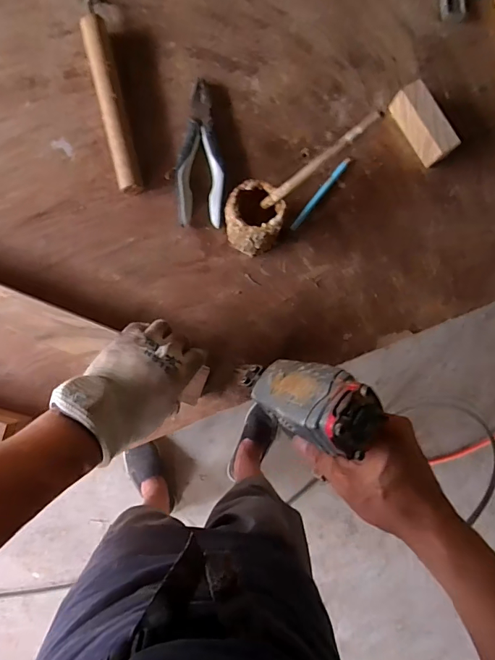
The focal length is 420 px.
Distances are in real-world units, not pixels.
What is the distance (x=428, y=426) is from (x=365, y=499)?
1.252m

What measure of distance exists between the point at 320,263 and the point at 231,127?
0.229m

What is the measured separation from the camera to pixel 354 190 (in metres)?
0.593

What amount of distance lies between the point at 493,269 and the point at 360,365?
843 millimetres

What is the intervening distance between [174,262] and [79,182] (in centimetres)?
16.7

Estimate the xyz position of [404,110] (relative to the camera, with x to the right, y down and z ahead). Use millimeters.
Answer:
(215, -301, 575)

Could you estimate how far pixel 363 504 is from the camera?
0.345m

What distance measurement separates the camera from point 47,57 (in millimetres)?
572

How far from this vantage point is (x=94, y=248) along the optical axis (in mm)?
562

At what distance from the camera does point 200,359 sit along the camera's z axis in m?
0.456

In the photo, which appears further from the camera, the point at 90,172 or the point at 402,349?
the point at 402,349

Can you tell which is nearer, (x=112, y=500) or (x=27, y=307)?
(x=27, y=307)

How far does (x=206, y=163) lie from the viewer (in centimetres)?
56.6

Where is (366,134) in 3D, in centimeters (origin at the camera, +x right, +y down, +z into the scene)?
(17.1, -28.1, 60.2)

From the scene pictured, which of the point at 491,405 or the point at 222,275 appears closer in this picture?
the point at 222,275

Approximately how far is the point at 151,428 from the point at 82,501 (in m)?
1.140

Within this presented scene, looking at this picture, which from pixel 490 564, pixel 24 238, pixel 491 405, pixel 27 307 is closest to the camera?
pixel 490 564

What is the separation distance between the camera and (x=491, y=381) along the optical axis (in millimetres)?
1525

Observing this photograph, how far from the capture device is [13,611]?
130.6 cm

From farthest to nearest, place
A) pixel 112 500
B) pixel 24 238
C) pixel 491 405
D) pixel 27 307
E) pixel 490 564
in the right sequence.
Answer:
pixel 491 405
pixel 112 500
pixel 24 238
pixel 27 307
pixel 490 564

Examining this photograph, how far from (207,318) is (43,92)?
1.253 ft

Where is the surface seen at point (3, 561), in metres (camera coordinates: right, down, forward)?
(-0.778, 0.739, 1.335)

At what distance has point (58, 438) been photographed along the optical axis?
0.344 metres
